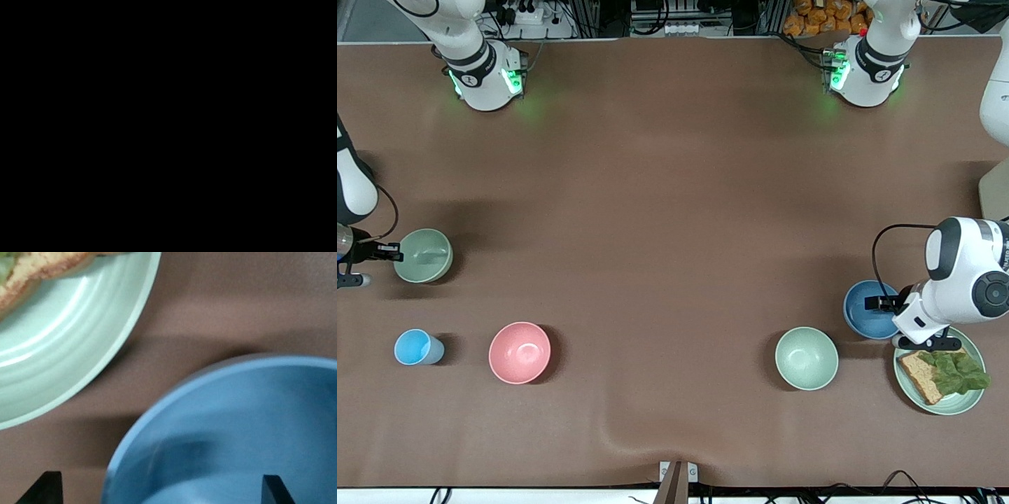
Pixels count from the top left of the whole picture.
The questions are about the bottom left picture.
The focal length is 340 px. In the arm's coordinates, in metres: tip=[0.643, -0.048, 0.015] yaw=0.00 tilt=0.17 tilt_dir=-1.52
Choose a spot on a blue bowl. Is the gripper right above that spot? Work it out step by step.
Blue bowl: at (295, 439)
Going straight down, the gripper lands at: (163, 482)
Error right in the image: about 0.067 m
Error up in the image: about 0.020 m
Image right, in the arm's axes = (cos(yaw), sin(yaw)) = (cos(0.00), sin(0.00)) = (1.000, 0.000)
Image up, in the arm's axes = (-sin(yaw), cos(yaw)) = (0.000, 1.000)
Move = error right * image right + error up * image up = 0.067 * (1.000, 0.000) + 0.020 * (0.000, 1.000) = (0.067, 0.020) m
Target = tip + move = (0.643, -0.048) + (0.067, 0.020) = (0.710, -0.028) m
Length of the move = sqrt(0.067^2 + 0.020^2) = 0.070 m
Lined up (within 0.02 m)? 0.070 >= 0.02, so no
